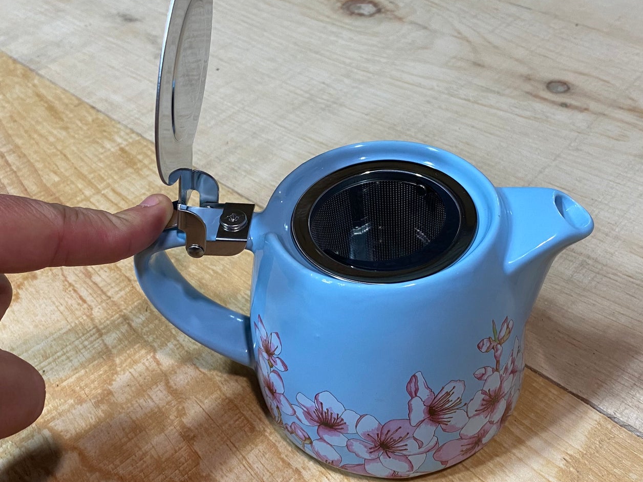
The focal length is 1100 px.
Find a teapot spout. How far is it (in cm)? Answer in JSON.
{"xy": [539, 234], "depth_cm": 37.2}
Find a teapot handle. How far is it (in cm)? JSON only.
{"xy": [190, 302], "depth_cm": 41.7}
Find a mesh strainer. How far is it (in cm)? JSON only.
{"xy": [385, 221], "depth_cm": 40.8}
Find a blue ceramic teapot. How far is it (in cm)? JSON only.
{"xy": [357, 280], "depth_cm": 35.7}
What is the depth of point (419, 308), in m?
0.354
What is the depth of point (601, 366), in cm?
44.5
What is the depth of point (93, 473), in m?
0.410
